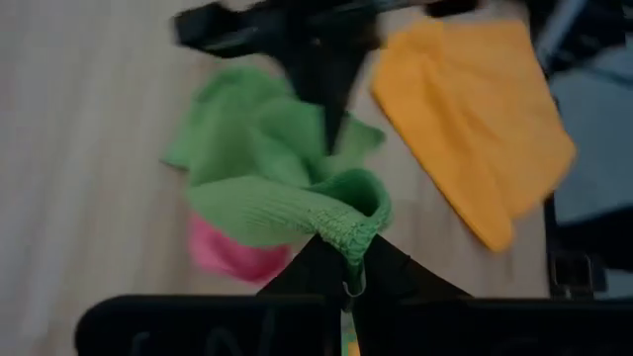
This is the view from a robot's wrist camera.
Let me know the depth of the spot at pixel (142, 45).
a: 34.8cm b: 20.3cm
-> a
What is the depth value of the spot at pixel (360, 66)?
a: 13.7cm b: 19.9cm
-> b
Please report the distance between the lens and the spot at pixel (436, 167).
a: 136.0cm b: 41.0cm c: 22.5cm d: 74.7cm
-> b
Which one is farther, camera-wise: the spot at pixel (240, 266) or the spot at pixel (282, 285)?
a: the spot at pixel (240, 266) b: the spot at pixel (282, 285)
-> a
